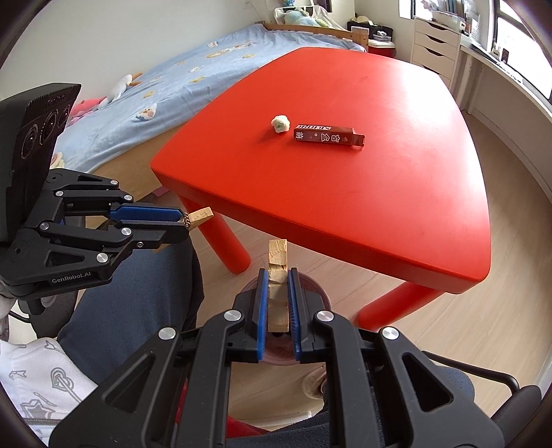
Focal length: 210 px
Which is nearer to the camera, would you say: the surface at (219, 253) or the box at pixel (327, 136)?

The box at pixel (327, 136)

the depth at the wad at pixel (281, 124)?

272 millimetres

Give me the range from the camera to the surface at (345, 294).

604 millimetres

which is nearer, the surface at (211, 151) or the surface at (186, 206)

The surface at (211, 151)

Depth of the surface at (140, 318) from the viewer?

208 millimetres

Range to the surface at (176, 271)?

271 millimetres

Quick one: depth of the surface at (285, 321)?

107 millimetres

